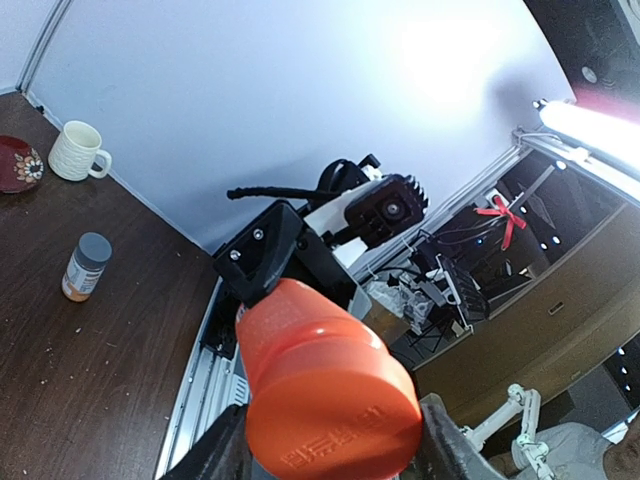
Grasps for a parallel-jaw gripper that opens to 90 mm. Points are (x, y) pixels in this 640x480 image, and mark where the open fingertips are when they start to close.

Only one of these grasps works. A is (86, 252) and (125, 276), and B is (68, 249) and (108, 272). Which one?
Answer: B

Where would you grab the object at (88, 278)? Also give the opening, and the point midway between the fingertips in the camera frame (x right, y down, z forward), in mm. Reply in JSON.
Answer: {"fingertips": [[67, 248], [110, 271]], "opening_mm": 73, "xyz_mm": [-342, 15, 397]}

